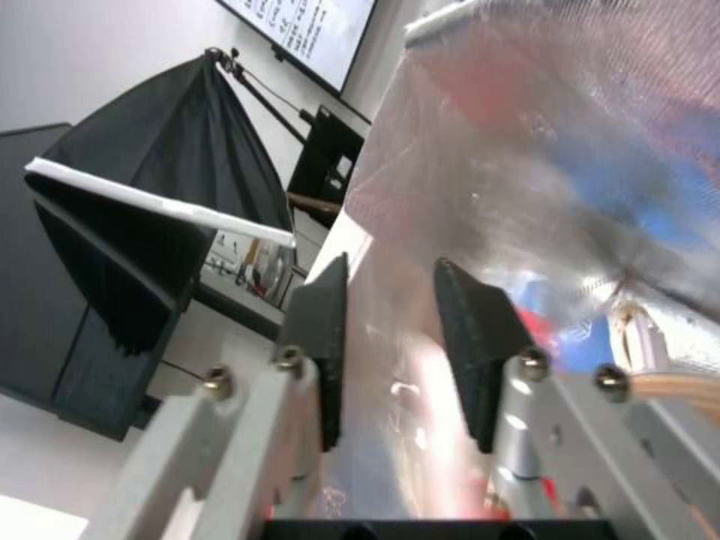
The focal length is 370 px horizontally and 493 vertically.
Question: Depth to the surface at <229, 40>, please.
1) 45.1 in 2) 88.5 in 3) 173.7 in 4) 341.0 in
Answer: 2)

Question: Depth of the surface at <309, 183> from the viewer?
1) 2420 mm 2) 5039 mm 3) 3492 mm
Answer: 1)

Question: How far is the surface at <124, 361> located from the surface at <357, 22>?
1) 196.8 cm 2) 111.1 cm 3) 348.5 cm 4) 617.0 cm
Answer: 1)

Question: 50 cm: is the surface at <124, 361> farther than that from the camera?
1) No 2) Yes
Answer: 2)

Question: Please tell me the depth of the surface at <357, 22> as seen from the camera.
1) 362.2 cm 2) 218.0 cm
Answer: 2)

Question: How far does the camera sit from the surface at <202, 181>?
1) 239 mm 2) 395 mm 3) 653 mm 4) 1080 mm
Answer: 4)

